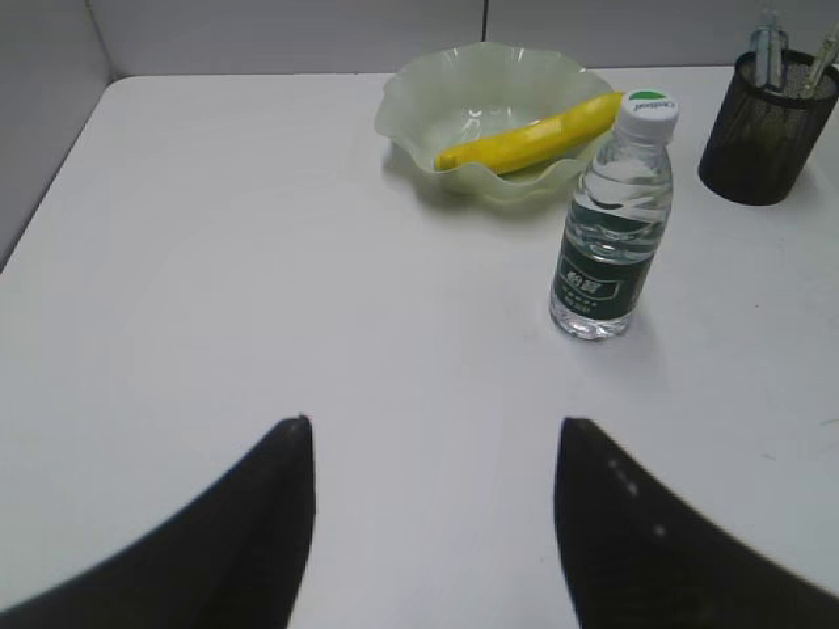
Straight-line distance, gripper fingertips to the bottle @ <619, 210>? Tell me briefly.

I'd put it at 28.0 cm.

